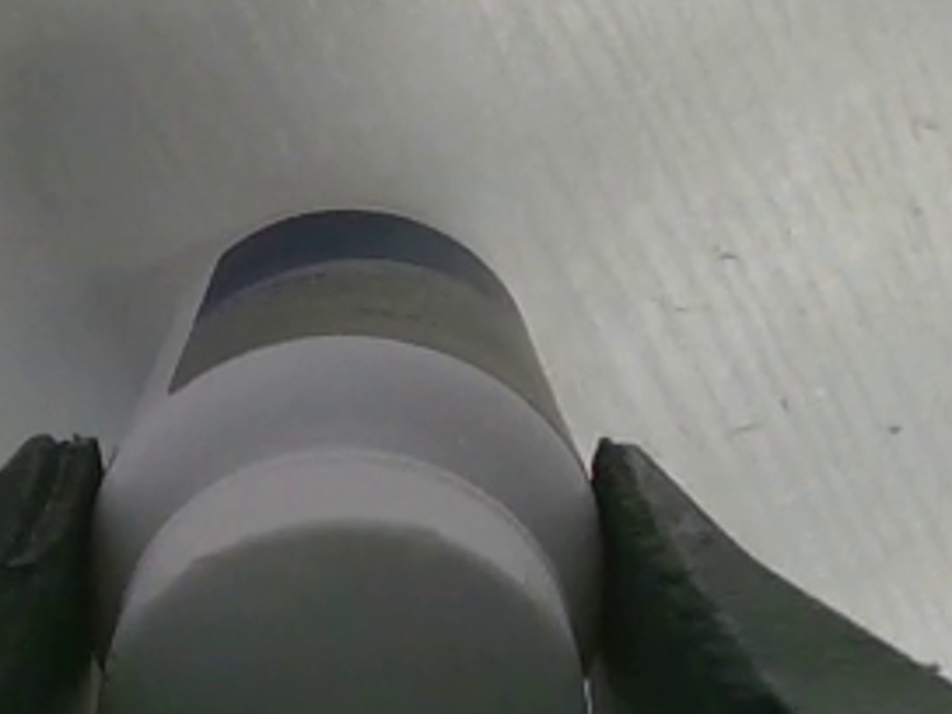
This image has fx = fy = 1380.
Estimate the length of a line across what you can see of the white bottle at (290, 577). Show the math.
True size ≈ 4.2 cm
Edges: (96, 577), (596, 577)
Apparent size = 596 - 96 = 500 px
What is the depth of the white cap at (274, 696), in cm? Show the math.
True size ≈ 3.7 cm
Edges: (103, 696), (582, 696)
Apparent size = 582 - 103 = 479 px
Distance from the camera = focal length × true size / apparent size = 1380 × 3.7 / 479 = 10.7 cm
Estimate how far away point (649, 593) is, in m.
0.102
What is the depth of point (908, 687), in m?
0.082
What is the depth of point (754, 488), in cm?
19.6
